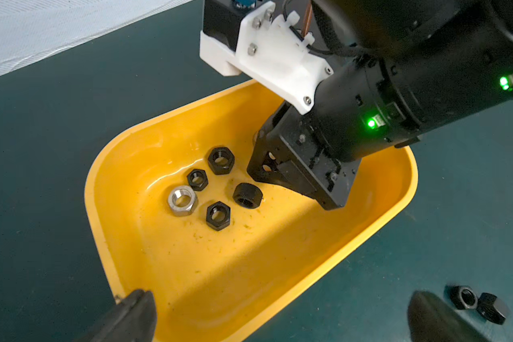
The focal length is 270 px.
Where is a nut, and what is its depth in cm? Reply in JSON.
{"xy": [218, 212], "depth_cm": 25.0}
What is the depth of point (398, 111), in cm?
14.6
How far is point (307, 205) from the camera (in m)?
0.270
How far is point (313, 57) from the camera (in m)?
0.180
